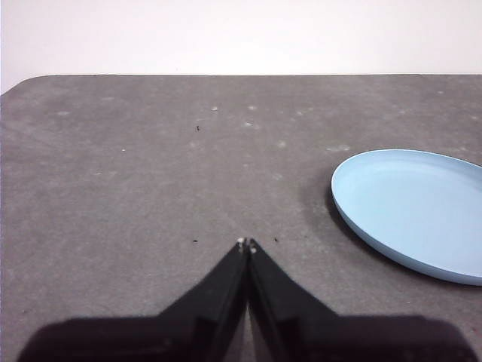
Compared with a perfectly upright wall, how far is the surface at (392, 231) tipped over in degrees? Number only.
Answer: 89
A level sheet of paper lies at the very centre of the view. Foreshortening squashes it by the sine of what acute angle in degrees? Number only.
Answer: 33
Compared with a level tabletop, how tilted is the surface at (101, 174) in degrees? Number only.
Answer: 0
